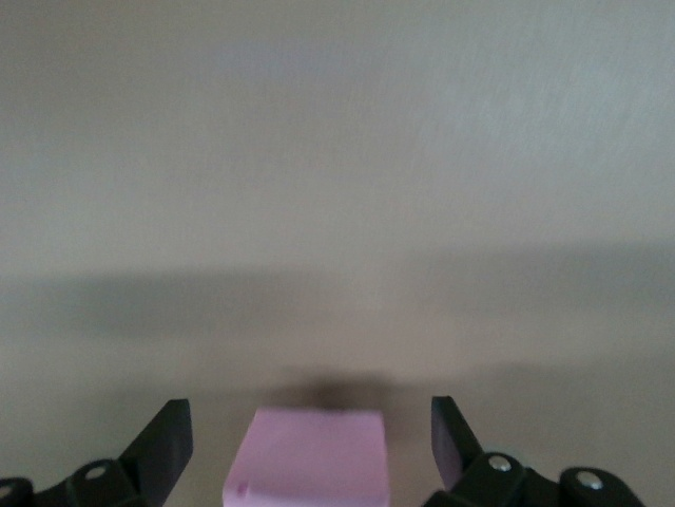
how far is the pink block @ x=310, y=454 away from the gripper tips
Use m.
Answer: 0.022 m
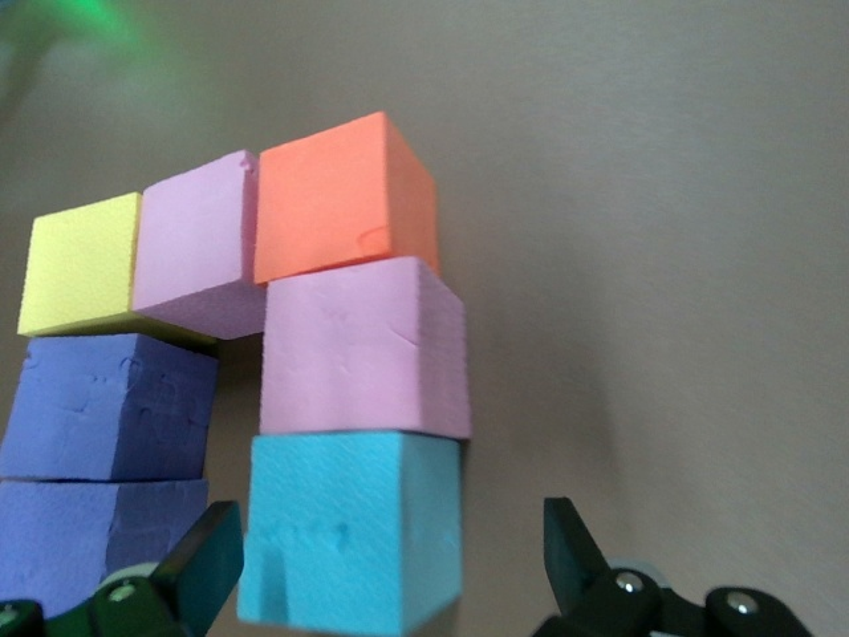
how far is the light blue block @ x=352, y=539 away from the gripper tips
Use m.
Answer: 0.016 m
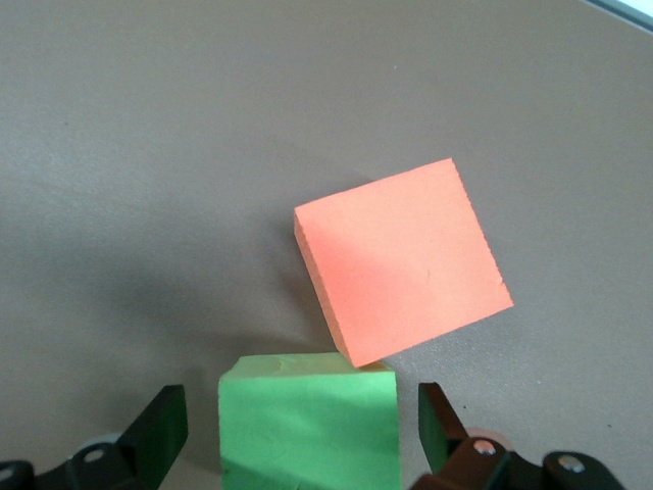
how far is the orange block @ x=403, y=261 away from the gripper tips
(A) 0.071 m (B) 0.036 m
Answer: A
